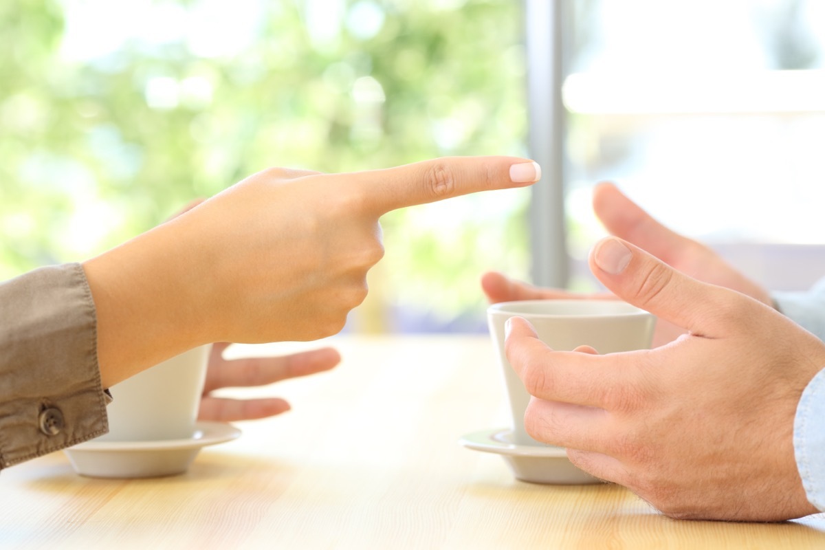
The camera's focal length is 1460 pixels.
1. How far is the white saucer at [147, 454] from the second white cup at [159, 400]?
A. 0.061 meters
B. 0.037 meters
B
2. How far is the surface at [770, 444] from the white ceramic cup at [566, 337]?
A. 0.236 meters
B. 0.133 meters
B
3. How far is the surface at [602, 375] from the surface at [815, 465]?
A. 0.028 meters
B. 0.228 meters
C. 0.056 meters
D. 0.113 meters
D
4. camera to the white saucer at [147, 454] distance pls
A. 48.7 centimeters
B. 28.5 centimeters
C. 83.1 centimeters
C
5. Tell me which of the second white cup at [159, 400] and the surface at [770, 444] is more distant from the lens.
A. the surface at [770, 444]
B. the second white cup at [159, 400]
B
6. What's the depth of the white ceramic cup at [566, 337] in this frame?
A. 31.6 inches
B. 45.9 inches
A
